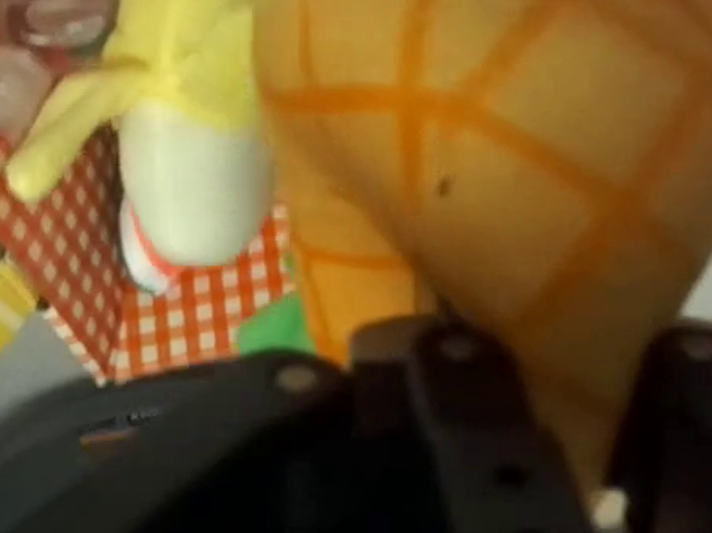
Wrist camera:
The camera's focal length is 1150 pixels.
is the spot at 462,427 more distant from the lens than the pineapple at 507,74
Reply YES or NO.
NO

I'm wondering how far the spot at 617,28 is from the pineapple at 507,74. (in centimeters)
approx. 1.5 centimeters

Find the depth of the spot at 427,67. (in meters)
approx. 0.136 meters

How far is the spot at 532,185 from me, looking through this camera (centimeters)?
approx. 13.2 centimeters

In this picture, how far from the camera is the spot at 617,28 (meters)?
approx. 0.135 meters

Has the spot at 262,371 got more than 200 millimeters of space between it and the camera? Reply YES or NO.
NO

